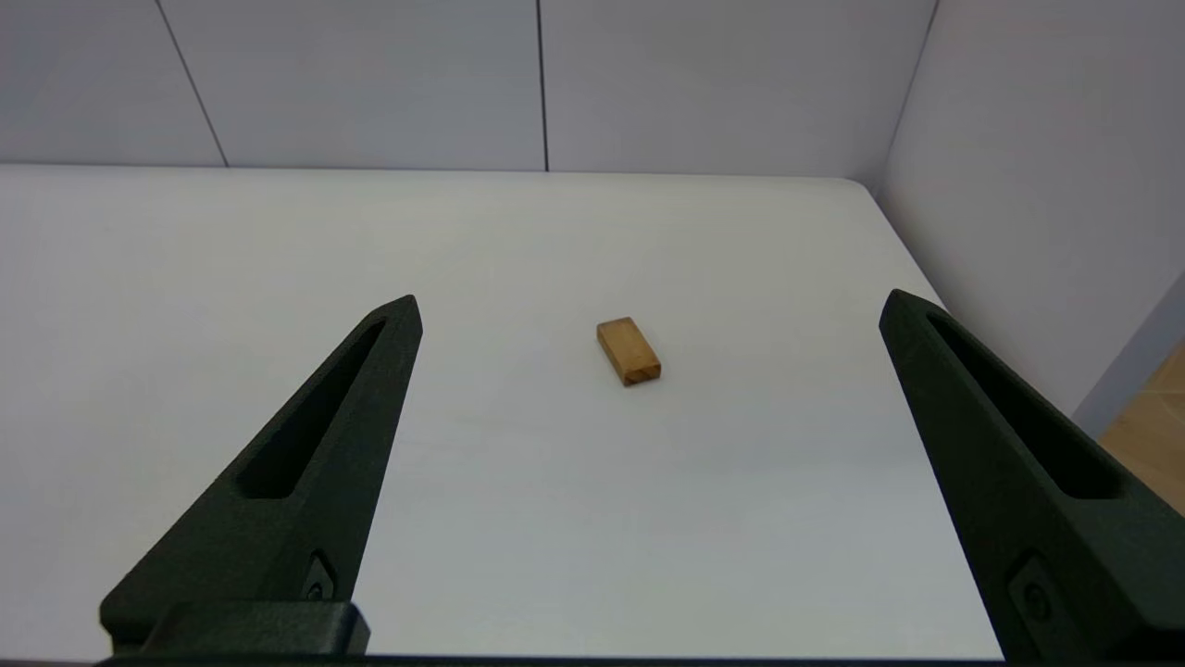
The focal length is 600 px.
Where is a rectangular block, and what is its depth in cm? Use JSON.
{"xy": [629, 350], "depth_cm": 43.8}
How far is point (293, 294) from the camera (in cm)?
53.4
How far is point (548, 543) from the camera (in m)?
0.340
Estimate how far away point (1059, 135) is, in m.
0.414
